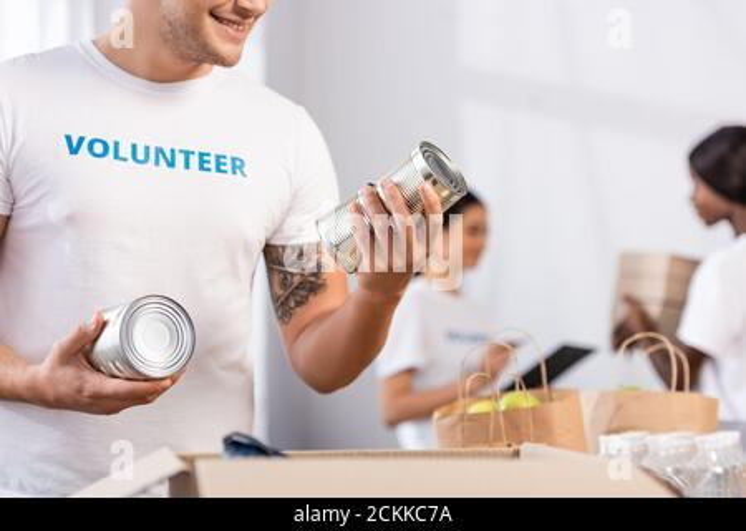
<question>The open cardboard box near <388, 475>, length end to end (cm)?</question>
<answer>around 58.2 centimeters</answer>
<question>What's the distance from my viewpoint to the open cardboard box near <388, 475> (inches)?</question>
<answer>around 73.4 inches</answer>
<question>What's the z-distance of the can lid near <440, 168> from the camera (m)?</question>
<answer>around 2.383 meters</answer>
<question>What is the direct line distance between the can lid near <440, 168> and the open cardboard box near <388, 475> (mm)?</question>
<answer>around 620 millimeters</answer>
